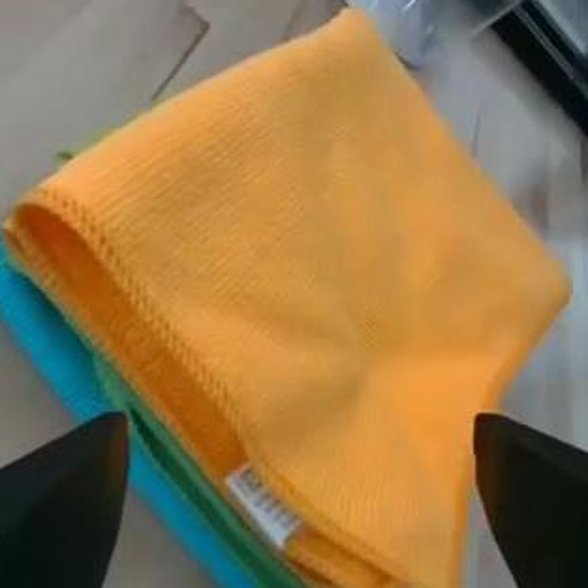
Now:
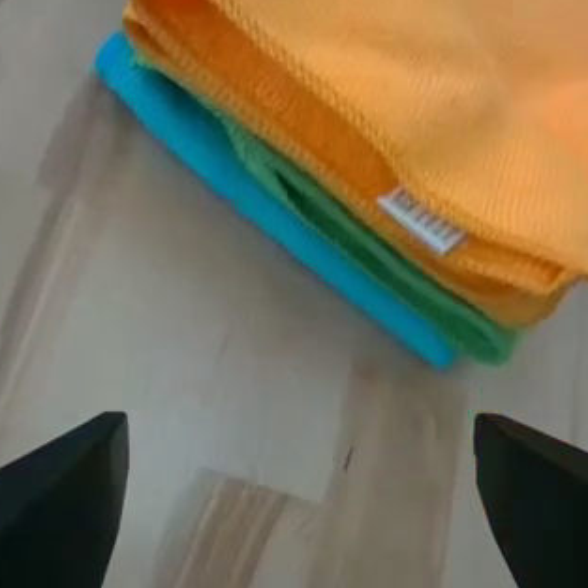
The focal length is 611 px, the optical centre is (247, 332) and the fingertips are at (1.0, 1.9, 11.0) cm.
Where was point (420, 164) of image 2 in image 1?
[273, 448]
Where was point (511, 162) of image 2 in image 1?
[356, 449]
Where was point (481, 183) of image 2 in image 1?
[326, 471]
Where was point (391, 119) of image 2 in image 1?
[253, 400]
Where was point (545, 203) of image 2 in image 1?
[382, 498]
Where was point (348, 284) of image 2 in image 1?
[182, 528]
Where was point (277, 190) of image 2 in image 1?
[129, 421]
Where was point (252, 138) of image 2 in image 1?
[115, 374]
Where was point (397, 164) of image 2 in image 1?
[250, 445]
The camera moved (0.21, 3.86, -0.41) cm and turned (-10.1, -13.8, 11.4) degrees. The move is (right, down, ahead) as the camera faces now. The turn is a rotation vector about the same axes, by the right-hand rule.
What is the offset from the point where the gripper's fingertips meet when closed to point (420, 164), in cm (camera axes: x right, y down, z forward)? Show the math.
Same point in image 1: (273, 448)
Lens distortion: small
Without the rotation = (273, 448) rotated by (10.1, 13.8, -11.4) degrees = (435, 319)
Shift in y = 319 - 164 = 155 px
Pixels from centre = 319 - 332 = -13 px
Depth = (focal length × move down - pixels from centre × move ahead) / shift = (611 × 3.86 - (-13) × (-0.41)) / 155 = (2358.46 - 5.33) / 155 = 2353.13 / 155 = 15.2 cm
Right of the camera = (x - centre x) × depth / focal length = (420 - 247) × 15.2 / 611 = 4.3 cm
Down from the camera = (y - centre y) × depth / focal length = (164 - 332) × 15.2 / 611 = -4.2 cm
From the fingertips = (right, down, depth) - fingertips = (4.3, -4.2, 15.2) - (1.0, 1.9, 11.0) = (3.3, -6.1, 4.2) cm
Between the fingers? no
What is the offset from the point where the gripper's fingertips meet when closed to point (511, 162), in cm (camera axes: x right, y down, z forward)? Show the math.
Same point in image 1: (356, 449)
Lens distortion: small
Without the rotation = (356, 449) rotated by (10.1, 13.8, -11.4) degrees = (526, 304)
Shift in y = 304 - 162 = 142 px
Pixels from centre = 304 - 332 = -28 px
Depth = (focal length × move down - pixels from centre × move ahead) / shift = (611 × 3.86 - (-28) × (-0.41)) / 142 = (2358.46 - 11.48) / 142 = 2346.98 / 142 = 16.5 cm
Right of the camera = (x - centre x) × depth / focal length = (511 - 247) × 16.5 / 611 = 7.1 cm
Down from the camera = (y - centre y) × depth / focal length = (162 - 332) × 16.5 / 611 = -4.6 cm
From the fingertips = (right, down, depth) - fingertips = (7.1, -4.6, 16.5) - (1.0, 1.9, 11.0) = (6.1, -6.5, 5.5) cm
Between the fingers? no
